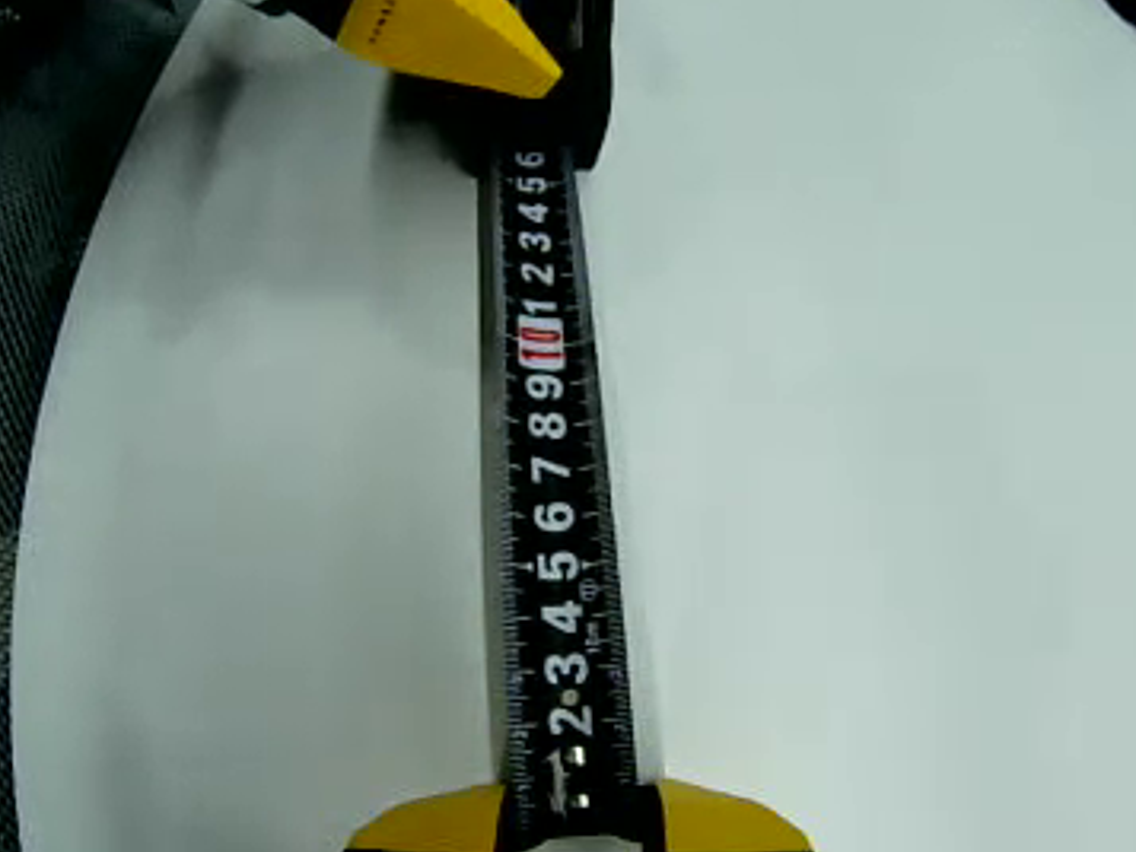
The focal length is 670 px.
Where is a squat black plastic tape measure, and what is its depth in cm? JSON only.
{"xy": [568, 735], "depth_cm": 11.0}
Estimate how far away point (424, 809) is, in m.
0.088
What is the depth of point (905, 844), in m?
0.121
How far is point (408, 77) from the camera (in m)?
0.199
